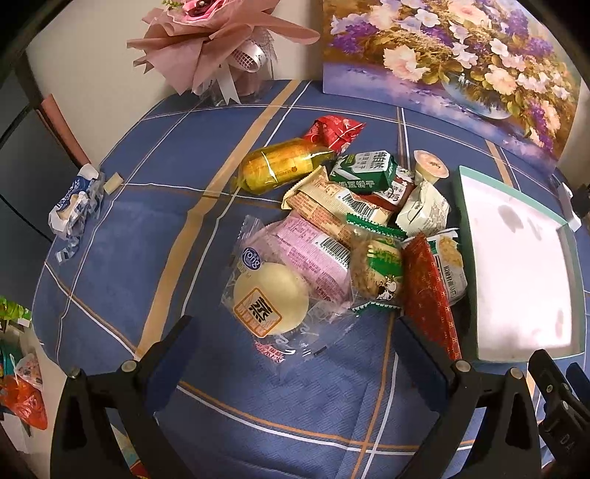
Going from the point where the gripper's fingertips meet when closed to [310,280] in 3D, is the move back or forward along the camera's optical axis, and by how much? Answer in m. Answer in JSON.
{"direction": "forward", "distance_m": 0.039}

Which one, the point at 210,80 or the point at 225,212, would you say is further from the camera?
the point at 210,80

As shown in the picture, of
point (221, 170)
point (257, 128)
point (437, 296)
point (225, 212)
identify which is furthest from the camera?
point (257, 128)

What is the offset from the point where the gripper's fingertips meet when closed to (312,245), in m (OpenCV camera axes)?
(0.015, -0.041, 0.049)

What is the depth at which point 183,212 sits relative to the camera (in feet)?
0.829

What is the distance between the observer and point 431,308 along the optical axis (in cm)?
13.6

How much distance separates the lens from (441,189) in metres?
0.237

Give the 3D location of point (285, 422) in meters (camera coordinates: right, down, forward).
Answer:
(-0.006, 0.138, 0.147)

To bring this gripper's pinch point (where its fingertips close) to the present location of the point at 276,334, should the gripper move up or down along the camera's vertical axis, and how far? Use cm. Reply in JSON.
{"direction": "down", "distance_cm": 2.2}

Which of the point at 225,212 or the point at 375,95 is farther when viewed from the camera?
the point at 375,95

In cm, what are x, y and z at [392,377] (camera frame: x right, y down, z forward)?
(8.2, 10.4, 15.5)

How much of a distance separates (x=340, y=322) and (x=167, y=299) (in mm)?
171

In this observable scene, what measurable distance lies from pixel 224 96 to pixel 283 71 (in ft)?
0.623

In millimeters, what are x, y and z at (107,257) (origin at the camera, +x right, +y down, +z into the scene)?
(-259, 7, 237)

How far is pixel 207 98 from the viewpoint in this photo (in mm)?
414

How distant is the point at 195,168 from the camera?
0.290m

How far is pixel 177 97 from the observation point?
0.460m

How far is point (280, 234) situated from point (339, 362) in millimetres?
116

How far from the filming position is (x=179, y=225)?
0.802 ft

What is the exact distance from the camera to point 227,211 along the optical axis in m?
0.246

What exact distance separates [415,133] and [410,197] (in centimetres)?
18.7

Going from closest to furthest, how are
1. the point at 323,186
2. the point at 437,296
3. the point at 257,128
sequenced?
the point at 437,296 < the point at 323,186 < the point at 257,128

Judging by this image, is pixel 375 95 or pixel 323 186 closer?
pixel 323 186

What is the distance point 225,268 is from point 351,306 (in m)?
0.125

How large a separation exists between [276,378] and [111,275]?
0.243 metres

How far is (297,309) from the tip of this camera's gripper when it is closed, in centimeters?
2.3

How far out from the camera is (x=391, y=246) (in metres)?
0.170
